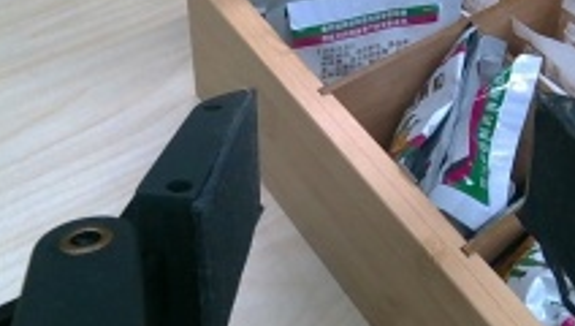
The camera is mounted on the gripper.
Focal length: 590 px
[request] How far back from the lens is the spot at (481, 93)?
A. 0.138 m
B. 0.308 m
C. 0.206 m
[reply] C
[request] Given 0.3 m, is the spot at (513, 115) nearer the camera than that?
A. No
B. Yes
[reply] B
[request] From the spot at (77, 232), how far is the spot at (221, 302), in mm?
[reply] 21 mm.
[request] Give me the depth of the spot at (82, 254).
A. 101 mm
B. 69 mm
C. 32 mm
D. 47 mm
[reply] B
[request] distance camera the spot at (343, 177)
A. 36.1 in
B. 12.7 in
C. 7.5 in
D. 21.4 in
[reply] C
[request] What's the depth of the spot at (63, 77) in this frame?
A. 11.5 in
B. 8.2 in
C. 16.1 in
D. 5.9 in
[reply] A
